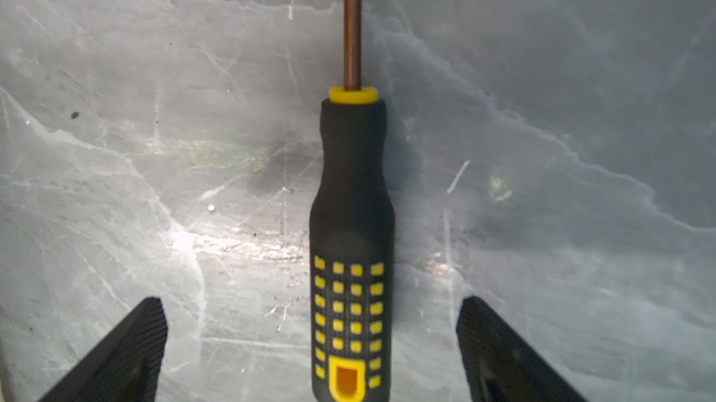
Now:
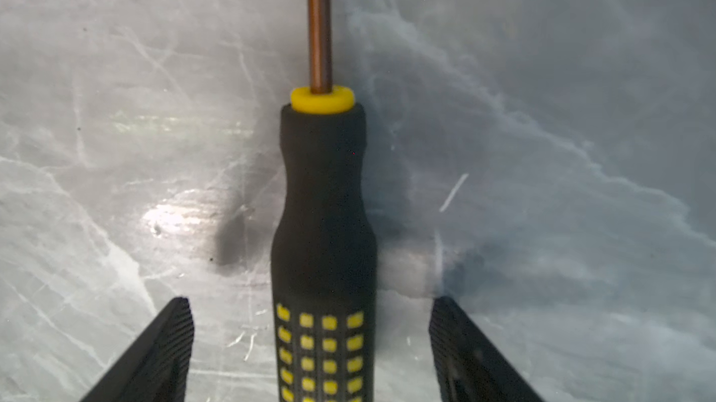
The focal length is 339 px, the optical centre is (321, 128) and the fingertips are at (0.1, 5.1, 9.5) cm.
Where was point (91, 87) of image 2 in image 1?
[170, 88]
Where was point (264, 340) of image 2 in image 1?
[296, 311]
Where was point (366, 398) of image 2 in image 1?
[385, 343]
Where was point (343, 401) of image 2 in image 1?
[367, 341]
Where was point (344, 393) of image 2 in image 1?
[367, 334]
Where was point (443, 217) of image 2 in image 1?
[449, 198]
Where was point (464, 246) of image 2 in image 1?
[468, 224]
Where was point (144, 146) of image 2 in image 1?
[208, 137]
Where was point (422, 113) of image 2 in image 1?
[432, 110]
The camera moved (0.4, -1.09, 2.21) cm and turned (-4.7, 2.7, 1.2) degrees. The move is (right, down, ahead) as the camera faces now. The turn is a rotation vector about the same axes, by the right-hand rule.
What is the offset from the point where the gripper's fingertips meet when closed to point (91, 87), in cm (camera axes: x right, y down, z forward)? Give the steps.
In image 1: (170, 88)
Lens distortion: small
Without the rotation = (170, 88) rotated by (4.7, -2.7, -1.2) degrees = (147, 62)
Disparity in x = 147 - 91 = 56 px
Pixels from centre = 147 - 321 = -174 px
Depth = (focal length * move right - pixels from centre * move ahead) / disparity = (339 * 0.4 - (-174) * 2.21) / 56 = (135.6 - (-384.54)) / 56 = 520.14 / 56 = 9.3 cm
Right of the camera = (x - centre x) * depth / focal length = (91 - 321) * 9.3 / 339 = -6.3 cm
Down from the camera = (y - centre y) * depth / focal length = (87 - 128) * 9.3 / 339 = -1.1 cm
Offset = (right, down, depth) - fingertips = (-6.3, -1.1, 9.3) - (0.1, 5.1, 9.5) = (-6.4, -6.2, -0.2) cm
Between the fingers? no
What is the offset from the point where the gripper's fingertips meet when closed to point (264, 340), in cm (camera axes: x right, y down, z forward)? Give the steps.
In image 1: (296, 311)
Lens distortion: small
Without the rotation = (296, 311) rotated by (4.7, -2.7, -1.2) degrees = (285, 278)
Disparity in y = 278 - 340 = -62 px
Pixels from centre = 278 - 128 = 150 px
Depth = (focal length * move down - pixels from centre * move ahead) / disparity = (339 * (-1.09) - 150 * 2.21) / (-62) = (-369.51 - 331.5) / (-62) = -701.01 / (-62) = 11.3 cm
Right of the camera: about -1.9 cm
Down from the camera: about 6.6 cm
Offset = (right, down, depth) - fingertips = (-1.9, 6.6, 11.3) - (0.1, 5.1, 9.5) = (-2.0, 1.5, 1.8) cm
Between the fingers? no
